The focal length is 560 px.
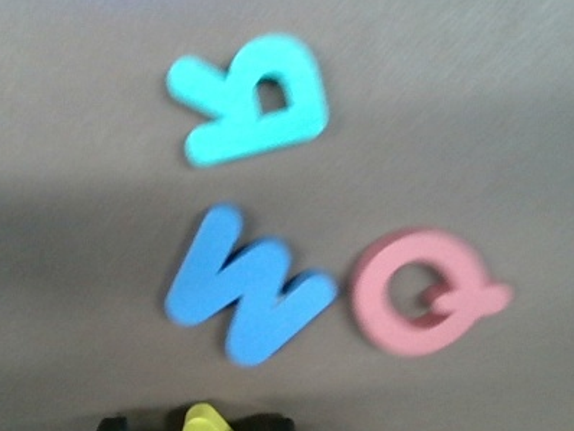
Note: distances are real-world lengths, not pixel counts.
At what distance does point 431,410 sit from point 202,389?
2.54 inches

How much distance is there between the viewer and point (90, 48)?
13.5 centimetres

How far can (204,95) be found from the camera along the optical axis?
5.17 inches

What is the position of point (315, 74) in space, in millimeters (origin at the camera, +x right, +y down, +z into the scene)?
(6, -33, 133)

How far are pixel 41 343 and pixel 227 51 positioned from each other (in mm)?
93

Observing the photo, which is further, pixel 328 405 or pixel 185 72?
pixel 328 405

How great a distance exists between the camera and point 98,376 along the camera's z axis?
0.489 feet

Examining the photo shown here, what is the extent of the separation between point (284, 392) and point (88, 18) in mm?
110

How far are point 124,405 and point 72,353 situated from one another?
0.021 meters

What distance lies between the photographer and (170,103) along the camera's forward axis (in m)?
0.138

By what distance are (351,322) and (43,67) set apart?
0.103 meters

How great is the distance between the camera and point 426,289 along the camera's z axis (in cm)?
15.1

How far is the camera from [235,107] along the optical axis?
13.2cm

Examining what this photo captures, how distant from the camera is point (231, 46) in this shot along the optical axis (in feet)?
0.451

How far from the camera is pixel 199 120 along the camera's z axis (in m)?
0.140

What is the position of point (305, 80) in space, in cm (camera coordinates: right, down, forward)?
(0.4, -3.2, 13.3)

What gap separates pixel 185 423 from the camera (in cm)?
14.3

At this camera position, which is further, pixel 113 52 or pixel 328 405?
pixel 328 405

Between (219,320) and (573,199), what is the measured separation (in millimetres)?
97

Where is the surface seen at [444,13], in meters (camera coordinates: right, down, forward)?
(0.038, -0.048, 0.140)
